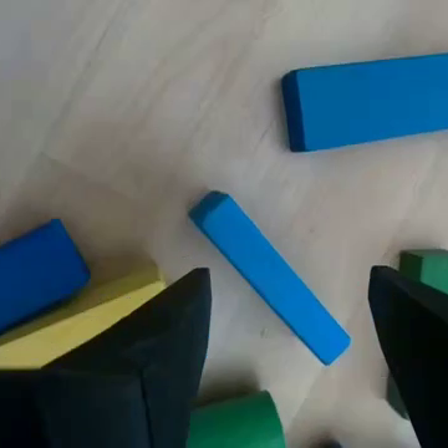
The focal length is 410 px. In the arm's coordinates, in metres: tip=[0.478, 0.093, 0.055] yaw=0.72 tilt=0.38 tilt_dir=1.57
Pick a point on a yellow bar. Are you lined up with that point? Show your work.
Yellow bar: pixel (32, 344)
Going straight down, the gripper lands at: (251, 268)
Error right in the image ~ -0.072 m
Error up in the image ~ -0.020 m
Image right, in the arm's axes = (cos(yaw), sin(yaw)) = (cos(0.72), sin(0.72)) = (0.752, 0.659)
Image up, in the arm's axes = (-sin(yaw), cos(yaw)) = (-0.659, 0.752)
Move = error right * image right + error up * image up = -0.072 * (0.752, 0.659) + (-0.020) * (-0.659, 0.752) = (-0.041, -0.062) m
Goal = tip + move = (0.478, 0.093) + (-0.041, -0.062) = (0.437, 0.031) m
Length of the move = sqrt((-0.041)**2 + (-0.062)**2) = 0.074 m
Lined up (within 0.02 m)? 0.074 >= 0.02, so no
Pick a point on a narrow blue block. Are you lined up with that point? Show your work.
Narrow blue block: pixel (220, 219)
Going straight down, the gripper lands at: (251, 268)
Error right in the image ~ -0.011 m
Error up in the image ~ 0.018 m
Image right, in the arm's axes = (cos(yaw), sin(yaw)) = (cos(0.72), sin(0.72)) = (0.752, 0.659)
Image up, in the arm's axes = (-sin(yaw), cos(yaw)) = (-0.659, 0.752)
Move = error right * image right + error up * image up = -0.011 * (0.752, 0.659) + 0.018 * (-0.659, 0.752) = (-0.020, 0.006) m
Goal = tip + move = (0.478, 0.093) + (-0.020, 0.006) = (0.458, 0.099) m
Length of the move = sqrt((-0.020)**2 + 0.006**2) = 0.021 m
Lined up (within 0.02 m)? 0.021 >= 0.02, so no
